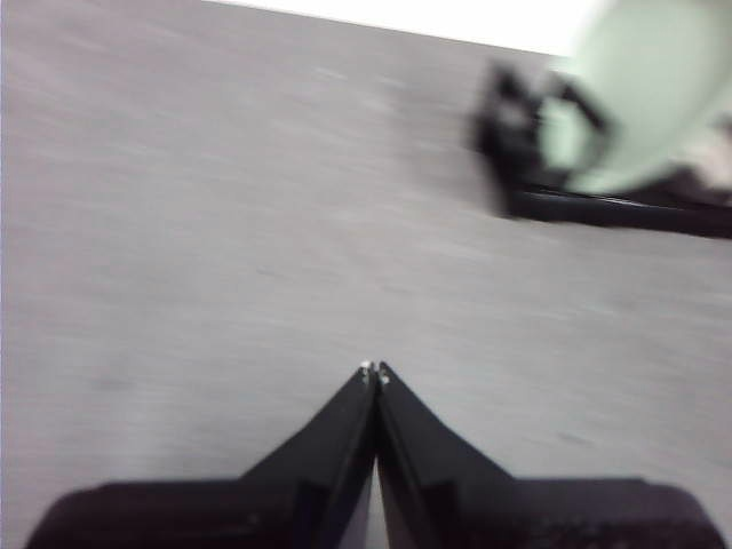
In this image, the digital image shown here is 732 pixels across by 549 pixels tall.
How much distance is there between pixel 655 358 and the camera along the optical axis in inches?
11.97

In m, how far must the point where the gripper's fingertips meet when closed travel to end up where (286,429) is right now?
0.117

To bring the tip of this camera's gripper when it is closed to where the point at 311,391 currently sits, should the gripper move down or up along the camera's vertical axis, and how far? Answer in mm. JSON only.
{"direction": "down", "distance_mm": 25}

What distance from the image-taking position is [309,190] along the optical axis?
367mm

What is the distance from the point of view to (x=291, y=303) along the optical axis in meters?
0.282

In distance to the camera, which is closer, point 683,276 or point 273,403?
point 273,403

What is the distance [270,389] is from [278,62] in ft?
1.314

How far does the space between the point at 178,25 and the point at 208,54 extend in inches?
3.05

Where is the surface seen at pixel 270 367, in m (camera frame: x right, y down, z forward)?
(-0.050, 0.044, 0.249)

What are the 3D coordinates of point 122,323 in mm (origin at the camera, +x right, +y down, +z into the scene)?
(-121, 23, 251)

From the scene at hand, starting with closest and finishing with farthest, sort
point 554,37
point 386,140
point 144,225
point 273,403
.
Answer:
point 273,403 < point 144,225 < point 386,140 < point 554,37

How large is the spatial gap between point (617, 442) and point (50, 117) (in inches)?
16.43

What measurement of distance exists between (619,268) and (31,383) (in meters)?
0.353

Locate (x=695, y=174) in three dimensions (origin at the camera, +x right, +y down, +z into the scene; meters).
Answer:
(0.276, -0.087, 0.449)

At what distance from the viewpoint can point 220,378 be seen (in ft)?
0.784

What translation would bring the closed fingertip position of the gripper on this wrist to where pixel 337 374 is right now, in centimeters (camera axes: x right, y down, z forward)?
(-1.9, 1.9, 13.0)

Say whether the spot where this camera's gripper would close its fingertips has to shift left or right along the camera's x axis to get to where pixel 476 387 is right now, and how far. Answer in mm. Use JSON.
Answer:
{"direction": "right", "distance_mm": 51}

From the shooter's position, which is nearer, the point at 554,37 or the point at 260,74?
the point at 260,74

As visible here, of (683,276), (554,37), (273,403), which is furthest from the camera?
(554,37)

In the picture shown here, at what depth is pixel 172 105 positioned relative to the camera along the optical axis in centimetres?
41.9

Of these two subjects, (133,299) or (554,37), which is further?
(554,37)

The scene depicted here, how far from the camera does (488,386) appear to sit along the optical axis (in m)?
0.266

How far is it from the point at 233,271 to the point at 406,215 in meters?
0.133

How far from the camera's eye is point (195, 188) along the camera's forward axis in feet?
1.123

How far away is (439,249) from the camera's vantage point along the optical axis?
0.345 metres

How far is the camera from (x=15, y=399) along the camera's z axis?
8.39 inches

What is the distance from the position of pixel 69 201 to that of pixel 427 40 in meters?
0.523
